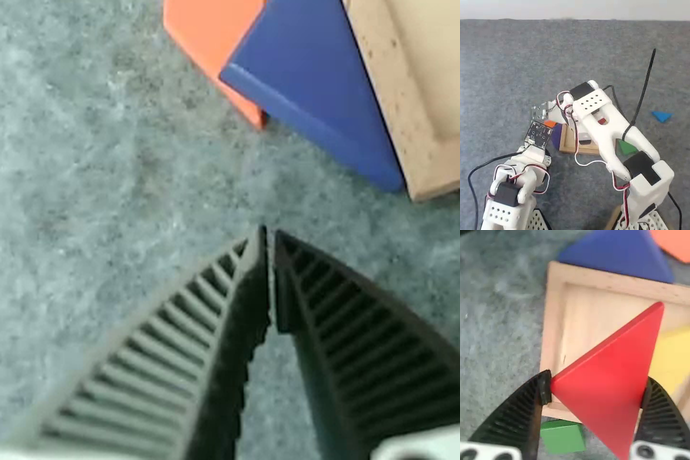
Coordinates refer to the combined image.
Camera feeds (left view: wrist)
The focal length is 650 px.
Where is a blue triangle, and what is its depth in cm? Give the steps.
Pixel: (308, 56)
Edge pixels: (251, 100), (362, 60)
Size in pixels = √((362 - 251)² + (100 - 60)²) = 118 px
True size ≈ 2.4 cm
Depth = focal length · true size / size in pixels = 650 · 2.4 / 118 = 13.2 cm
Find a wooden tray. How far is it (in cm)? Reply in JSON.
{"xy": [379, 63], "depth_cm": 13.3}
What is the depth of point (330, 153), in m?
0.14
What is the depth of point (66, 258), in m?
0.14
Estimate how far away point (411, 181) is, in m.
0.13
